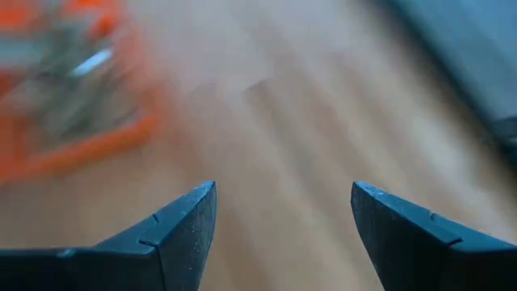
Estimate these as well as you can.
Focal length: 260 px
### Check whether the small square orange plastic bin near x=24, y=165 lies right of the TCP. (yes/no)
No.

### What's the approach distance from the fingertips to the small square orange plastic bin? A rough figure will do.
8 centimeters.

